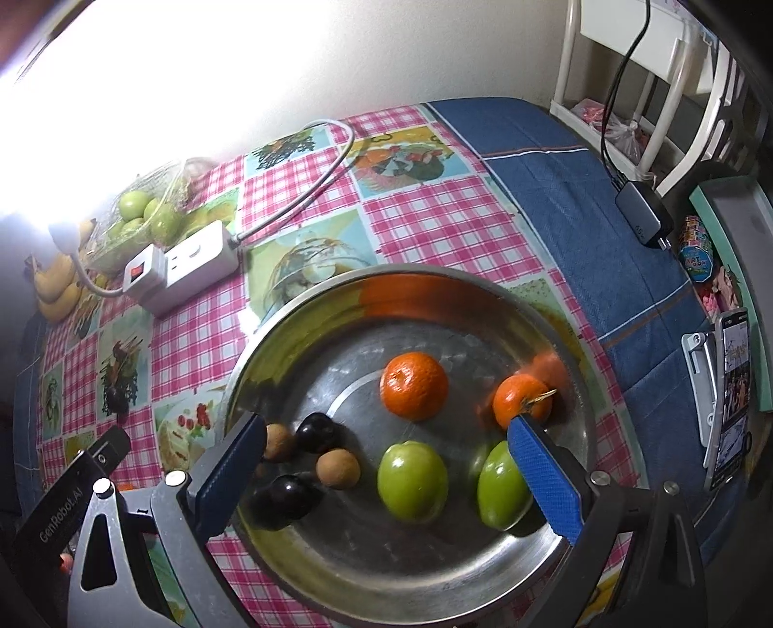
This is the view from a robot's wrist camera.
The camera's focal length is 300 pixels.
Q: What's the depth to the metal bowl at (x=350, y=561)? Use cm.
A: 14.9 centimeters.
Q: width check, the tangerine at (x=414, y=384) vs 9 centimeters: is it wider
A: No.
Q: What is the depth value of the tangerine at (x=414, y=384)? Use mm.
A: 157 millimeters.
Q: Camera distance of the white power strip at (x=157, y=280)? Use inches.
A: 8.2 inches.
